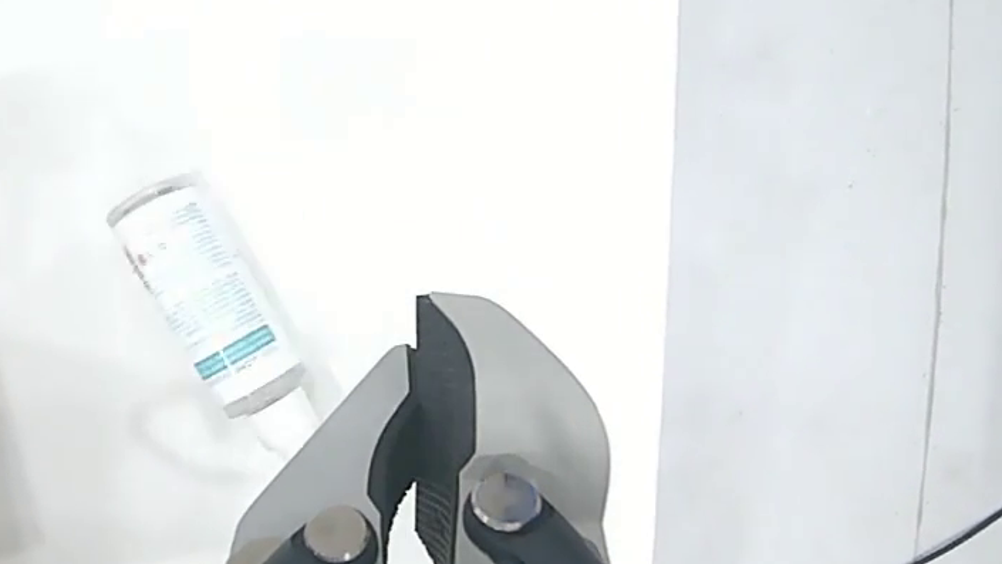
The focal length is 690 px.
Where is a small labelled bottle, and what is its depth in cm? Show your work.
Location: (208, 311)
Edges: (148, 187), (274, 403)
Apparent span = sqrt((274 - 148)^2 + (403 - 187)^2) = 250 px
Real span ≈ 11.1 cm
Distance = focal length * real span / apparent span = 690 * 11.1 / 250 = 30.6 cm
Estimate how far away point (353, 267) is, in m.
0.30
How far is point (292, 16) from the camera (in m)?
0.28
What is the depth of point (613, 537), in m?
0.32
